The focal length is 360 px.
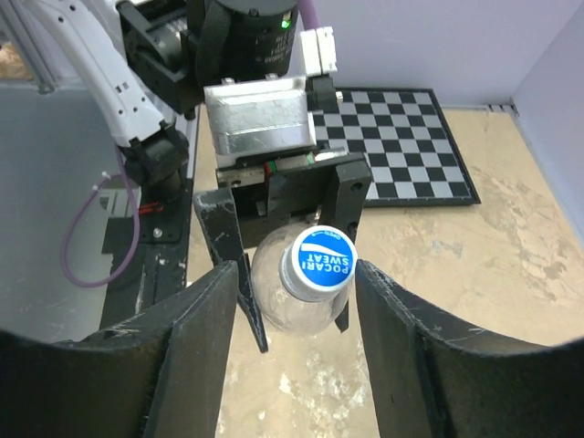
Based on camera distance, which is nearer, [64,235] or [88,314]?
[88,314]

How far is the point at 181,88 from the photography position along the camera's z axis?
26.8 centimetres

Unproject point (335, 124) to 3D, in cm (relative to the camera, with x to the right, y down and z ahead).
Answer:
(7.3, -20.1, 72.1)

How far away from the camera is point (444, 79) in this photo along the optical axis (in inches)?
32.06

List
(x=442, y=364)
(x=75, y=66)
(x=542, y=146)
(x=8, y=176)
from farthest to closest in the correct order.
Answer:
(x=542, y=146) → (x=8, y=176) → (x=75, y=66) → (x=442, y=364)

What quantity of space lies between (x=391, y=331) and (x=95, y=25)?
1.567 ft

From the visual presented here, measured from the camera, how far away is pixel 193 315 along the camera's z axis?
0.287 feet

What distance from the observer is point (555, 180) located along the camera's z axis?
0.734 m

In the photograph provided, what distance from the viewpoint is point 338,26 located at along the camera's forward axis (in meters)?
0.682

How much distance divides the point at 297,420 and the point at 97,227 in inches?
16.39

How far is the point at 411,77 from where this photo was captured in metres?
0.798

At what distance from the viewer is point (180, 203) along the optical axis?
0.597 meters

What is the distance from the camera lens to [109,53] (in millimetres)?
422

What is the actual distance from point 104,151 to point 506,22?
2.679ft

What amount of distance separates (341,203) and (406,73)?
0.689 metres

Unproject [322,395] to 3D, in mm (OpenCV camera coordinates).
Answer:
(31, 229, 479)

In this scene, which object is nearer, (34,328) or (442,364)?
(442,364)

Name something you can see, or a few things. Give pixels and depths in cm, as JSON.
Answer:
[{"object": "blue cap", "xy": [318, 263], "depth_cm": 14.9}]
